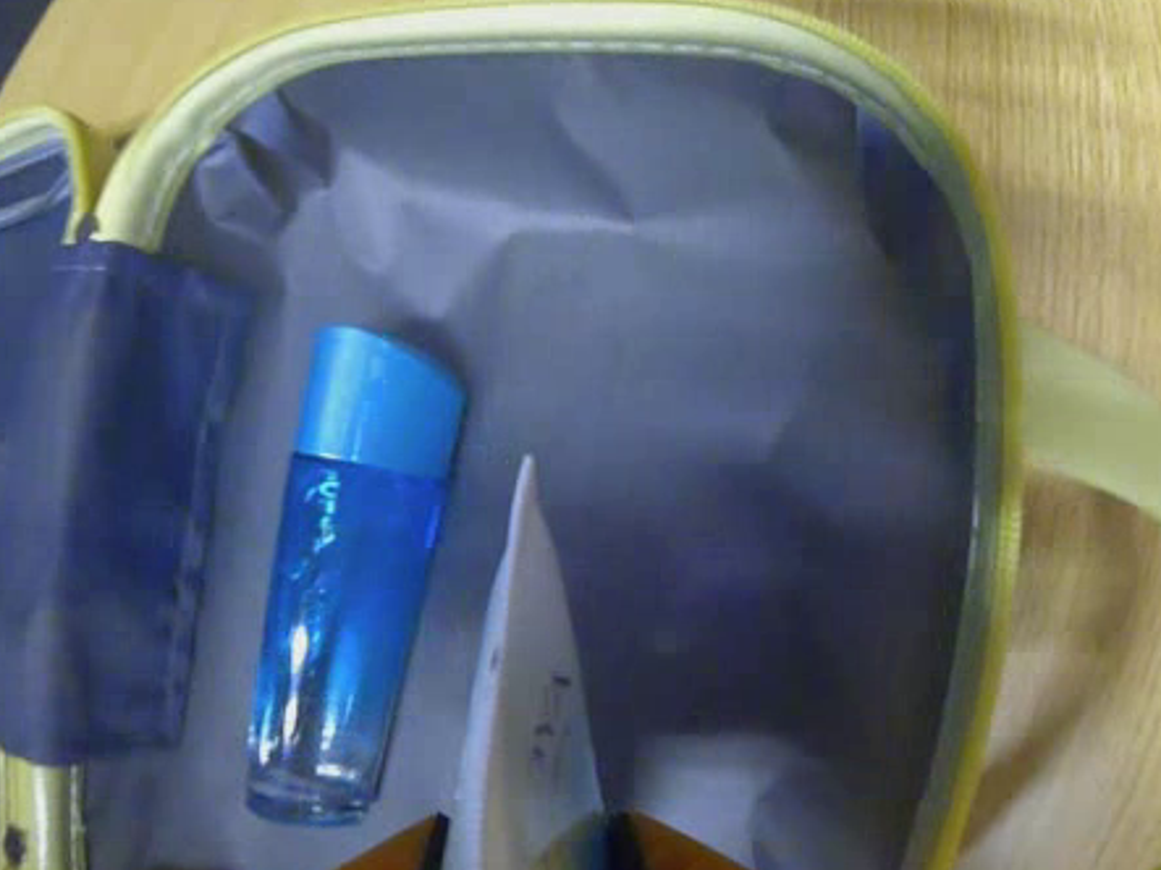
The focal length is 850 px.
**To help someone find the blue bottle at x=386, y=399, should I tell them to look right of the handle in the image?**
no

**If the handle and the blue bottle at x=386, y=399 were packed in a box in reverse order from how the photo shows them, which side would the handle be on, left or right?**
left

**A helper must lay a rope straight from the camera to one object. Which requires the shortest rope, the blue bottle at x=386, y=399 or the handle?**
the handle

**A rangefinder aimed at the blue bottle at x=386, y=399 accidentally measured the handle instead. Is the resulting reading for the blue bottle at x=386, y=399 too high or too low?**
too low

